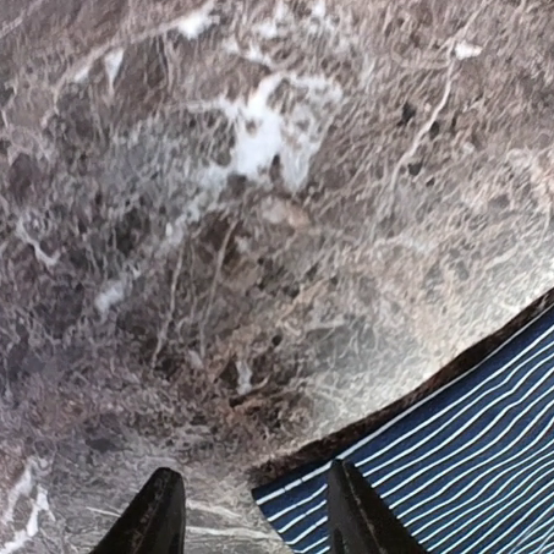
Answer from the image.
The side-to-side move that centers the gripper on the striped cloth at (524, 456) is 9.4 cm to the right.
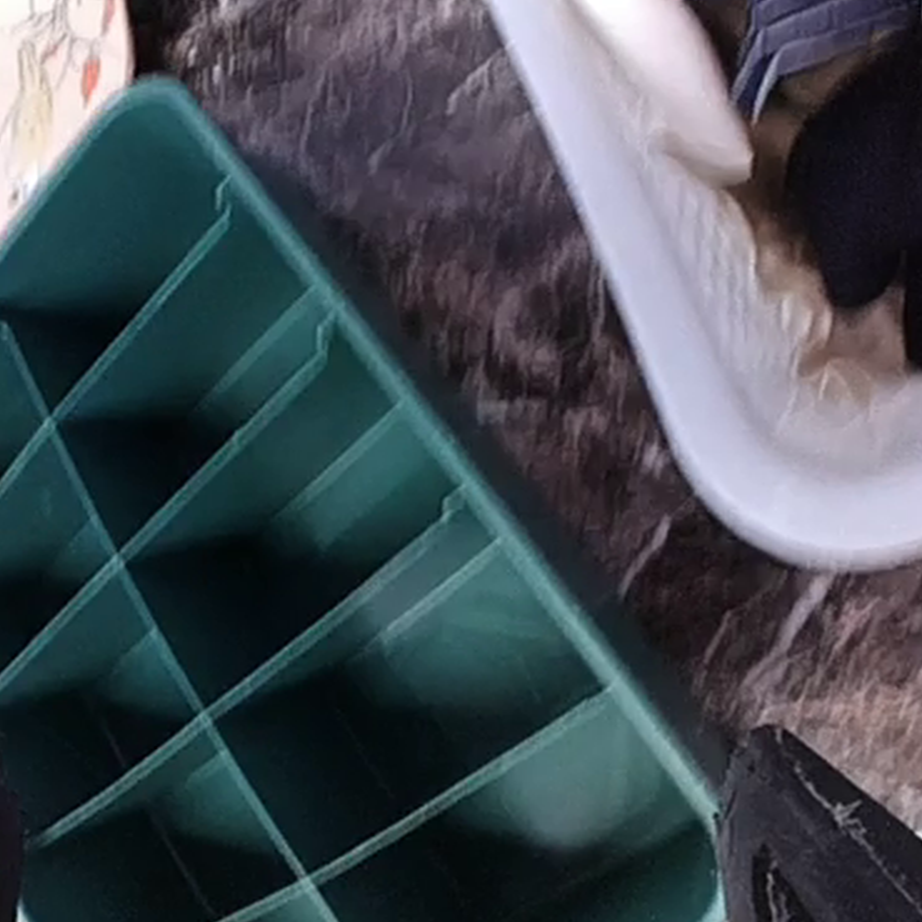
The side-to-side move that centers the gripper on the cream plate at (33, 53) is 18.5 cm to the left.
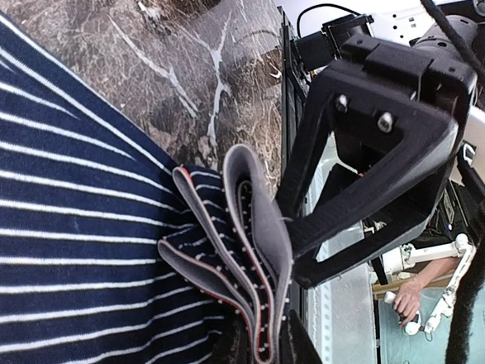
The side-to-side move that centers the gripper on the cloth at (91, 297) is 4.7 cm to the left.
